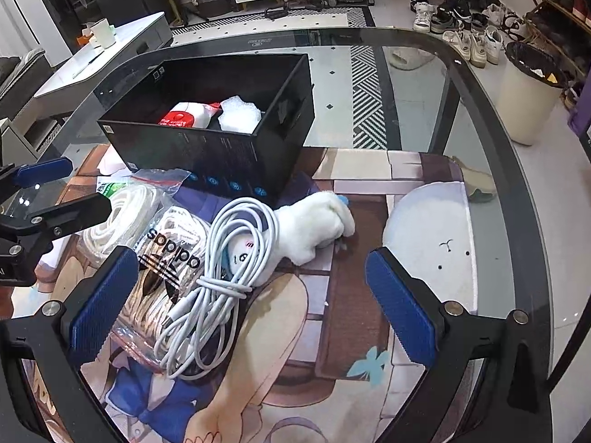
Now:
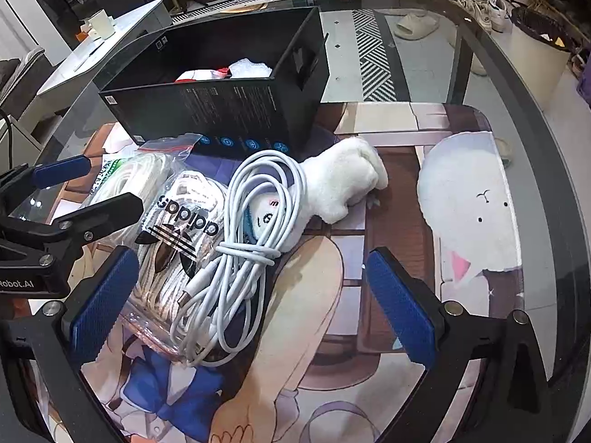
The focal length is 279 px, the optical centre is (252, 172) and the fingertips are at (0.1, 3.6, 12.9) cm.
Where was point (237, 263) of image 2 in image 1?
[214, 294]
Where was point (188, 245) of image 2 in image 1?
[173, 274]
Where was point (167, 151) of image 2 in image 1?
[158, 184]
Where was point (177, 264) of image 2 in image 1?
[163, 290]
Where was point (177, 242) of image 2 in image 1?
[163, 270]
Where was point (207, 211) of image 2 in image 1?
[190, 246]
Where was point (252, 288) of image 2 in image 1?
[226, 316]
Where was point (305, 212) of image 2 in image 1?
[276, 255]
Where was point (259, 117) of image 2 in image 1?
[242, 164]
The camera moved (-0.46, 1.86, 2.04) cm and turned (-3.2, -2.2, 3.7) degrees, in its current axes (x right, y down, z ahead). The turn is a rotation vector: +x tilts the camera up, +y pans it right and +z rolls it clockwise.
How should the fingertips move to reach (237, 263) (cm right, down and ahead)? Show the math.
Match in image 1: (214, 294)
Lens distortion: too large to triangulate
Depth by eye ≈ 13.3 cm
Right of the camera ≈ -0.8 cm
Down from the camera ≈ 4.5 cm
Offset = (right, down, depth) − fingertips = (-0.8, 4.5, 13.3) − (0.1, 3.6, 12.9) = (-0.9, 0.9, 0.4) cm
Between the fingers? yes
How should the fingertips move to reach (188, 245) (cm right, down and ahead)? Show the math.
Match in image 1: (173, 274)
Lens distortion: too large to triangulate
Depth by eye ≈ 15.7 cm
Right of the camera ≈ -3.8 cm
Down from the camera ≈ 4.3 cm
Offset = (right, down, depth) − fingertips = (-3.8, 4.3, 15.7) − (0.1, 3.6, 12.9) = (-3.9, 0.7, 2.8) cm
Between the fingers? no
